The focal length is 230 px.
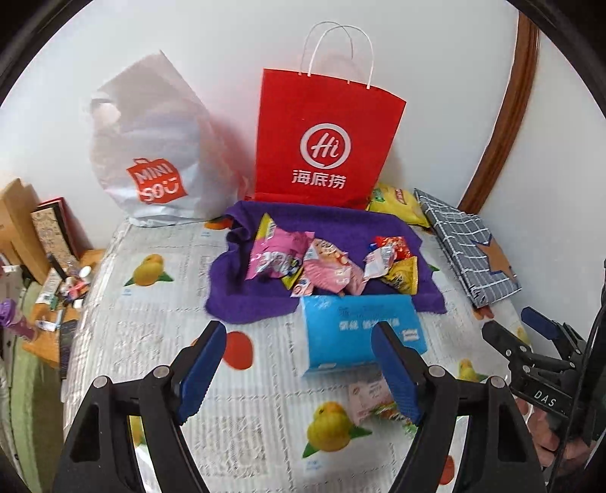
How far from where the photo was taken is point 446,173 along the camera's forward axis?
0.552m

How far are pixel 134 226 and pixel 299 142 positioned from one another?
0.350m

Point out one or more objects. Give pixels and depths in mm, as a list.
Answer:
- red paper bag (326, 144): 345 mm
- purple cloth (341, 224): 449 mm
- white plastic bag (152, 152): 253 mm
- blue tissue pack (360, 330): 245 mm

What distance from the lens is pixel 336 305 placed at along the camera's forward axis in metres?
0.261

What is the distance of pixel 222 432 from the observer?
0.195 m

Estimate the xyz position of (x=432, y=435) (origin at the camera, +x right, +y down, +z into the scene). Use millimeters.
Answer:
(38, 48, 44)

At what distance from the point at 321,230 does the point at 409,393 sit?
1.248ft

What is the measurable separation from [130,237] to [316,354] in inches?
15.18

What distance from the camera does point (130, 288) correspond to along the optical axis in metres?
0.289

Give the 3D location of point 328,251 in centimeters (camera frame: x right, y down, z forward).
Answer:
(3.5, -1.6, 28.7)

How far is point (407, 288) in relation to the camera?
0.345 metres

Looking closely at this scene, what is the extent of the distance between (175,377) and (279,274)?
25.4 cm

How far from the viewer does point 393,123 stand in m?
0.310

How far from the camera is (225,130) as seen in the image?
400 millimetres

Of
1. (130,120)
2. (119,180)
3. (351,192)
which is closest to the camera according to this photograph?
(130,120)

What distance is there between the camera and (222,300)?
276 millimetres

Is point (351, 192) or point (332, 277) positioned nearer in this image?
point (332, 277)

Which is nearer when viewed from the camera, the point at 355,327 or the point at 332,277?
the point at 355,327
